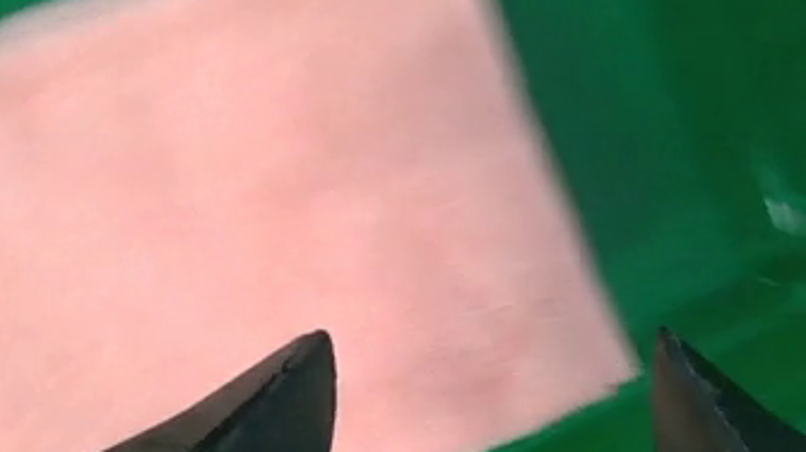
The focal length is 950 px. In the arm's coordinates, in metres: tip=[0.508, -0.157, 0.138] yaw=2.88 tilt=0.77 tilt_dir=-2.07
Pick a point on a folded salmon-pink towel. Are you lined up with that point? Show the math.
Folded salmon-pink towel: at (143, 224)
Where the gripper would land if lowered vertically: (421, 266)
Offset right in the image ~ -0.066 m
Offset up in the image ~ 0.012 m
Image right, in the arm's axes = (cos(yaw), sin(yaw)) = (cos(2.88), sin(2.88)) = (-0.966, 0.259)
Image up, in the arm's axes = (-sin(yaw), cos(yaw)) = (-0.259, -0.966)
Move = offset right * image right + offset up * image up = -0.066 * (-0.966, 0.259) + 0.012 * (-0.259, -0.966) = (0.061, -0.029) m
Goal = tip + move = (0.508, -0.157) + (0.061, -0.029) = (0.569, -0.186) m
Distance to move = sqrt(0.061**2 + (-0.029)**2) = 0.068 m
Lined up (within 0.02 m)? 0.068 >= 0.02, so no
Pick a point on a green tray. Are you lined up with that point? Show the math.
Green tray: at (696, 32)
Where the gripper would land if lowered vertically: (421, 266)
Offset right in the image ~ 0.083 m
Offset up in the image ~ 0.063 m
Image right, in the arm's axes = (cos(yaw), sin(yaw)) = (cos(2.88), sin(2.88)) = (-0.966, 0.259)
Image up, in the arm's axes = (-sin(yaw), cos(yaw)) = (-0.259, -0.966)
Move = offset right * image right + offset up * image up = 0.083 * (-0.966, 0.259) + 0.063 * (-0.259, -0.966) = (-0.096, -0.039) m
Goal = tip + move = (0.508, -0.157) + (-0.096, -0.039) = (0.412, -0.196) m
Distance to move = sqrt((-0.096)**2 + (-0.039)**2) = 0.104 m
Lined up (within 0.02 m)? 0.104 >= 0.02, so no
